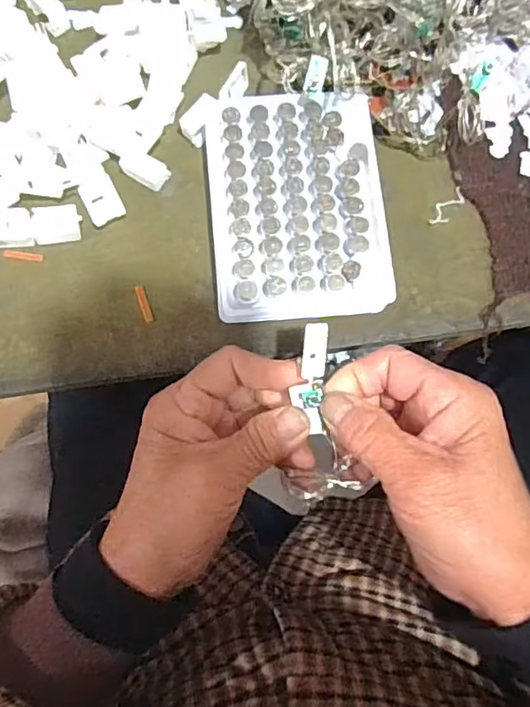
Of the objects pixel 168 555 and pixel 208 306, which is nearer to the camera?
pixel 168 555

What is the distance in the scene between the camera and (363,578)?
0.36 meters

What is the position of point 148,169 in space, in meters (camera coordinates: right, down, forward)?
(-0.068, -0.108, 0.316)

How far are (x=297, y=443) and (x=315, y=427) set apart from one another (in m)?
0.01

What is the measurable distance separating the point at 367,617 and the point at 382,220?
23.7cm

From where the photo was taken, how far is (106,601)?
0.25 metres

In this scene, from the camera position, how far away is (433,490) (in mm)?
223

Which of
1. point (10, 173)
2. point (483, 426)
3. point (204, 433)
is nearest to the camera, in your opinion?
point (483, 426)

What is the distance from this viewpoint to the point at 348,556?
38.4cm

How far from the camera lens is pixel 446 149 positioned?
13.20 inches

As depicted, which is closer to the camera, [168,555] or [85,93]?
[168,555]

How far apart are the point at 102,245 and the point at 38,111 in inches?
3.38

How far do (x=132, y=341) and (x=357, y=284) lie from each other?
129 mm

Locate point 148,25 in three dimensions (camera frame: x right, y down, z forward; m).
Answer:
(-0.071, -0.201, 0.330)

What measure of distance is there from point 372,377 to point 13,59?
27.8 cm

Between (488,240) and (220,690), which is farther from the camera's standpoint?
(488,240)

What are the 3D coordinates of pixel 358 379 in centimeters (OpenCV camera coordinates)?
(4.5, 1.3, 26.4)

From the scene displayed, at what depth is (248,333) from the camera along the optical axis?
308 mm

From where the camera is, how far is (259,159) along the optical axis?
307 millimetres

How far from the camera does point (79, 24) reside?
0.34m

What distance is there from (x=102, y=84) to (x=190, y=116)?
56 millimetres

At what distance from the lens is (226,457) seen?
0.25m

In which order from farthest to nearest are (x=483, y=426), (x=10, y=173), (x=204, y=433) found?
1. (x=10, y=173)
2. (x=204, y=433)
3. (x=483, y=426)
